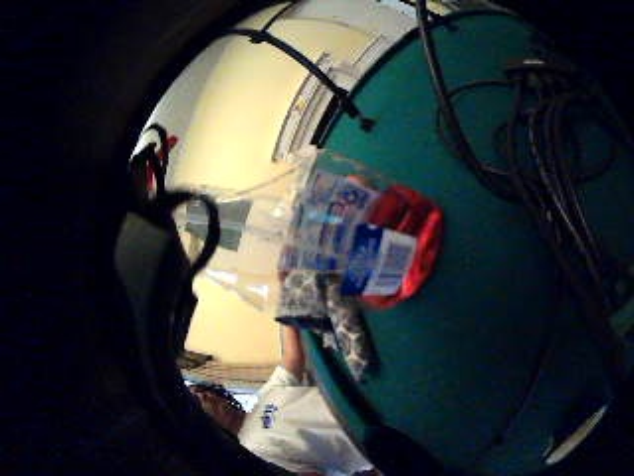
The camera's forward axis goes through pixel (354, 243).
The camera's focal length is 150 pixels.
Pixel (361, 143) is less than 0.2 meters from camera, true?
Nope
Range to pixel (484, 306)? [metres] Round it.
Pixel (484, 306) lies at roughly 0.08 meters from the camera.
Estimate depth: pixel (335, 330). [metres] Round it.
The distance between the lens and pixel (335, 330) is 0.20 meters.
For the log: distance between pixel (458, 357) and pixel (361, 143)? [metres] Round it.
The vector from pixel (458, 357) to pixel (361, 143) has a length of 0.45 meters.
